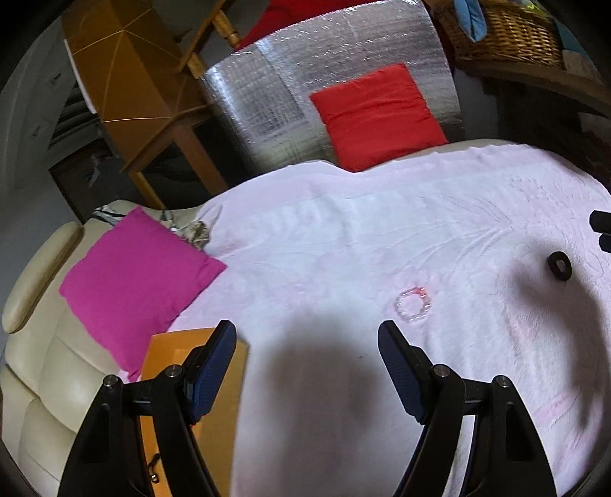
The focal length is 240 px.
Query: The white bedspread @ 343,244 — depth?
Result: 40.8 centimetres.
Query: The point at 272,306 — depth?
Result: 37.6 centimetres.
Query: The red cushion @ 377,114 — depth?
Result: 66.1 centimetres.
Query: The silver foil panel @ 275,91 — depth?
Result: 77.0 centimetres.
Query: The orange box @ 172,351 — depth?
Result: 38.3 centimetres.
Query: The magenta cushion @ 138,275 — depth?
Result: 45.8 centimetres.
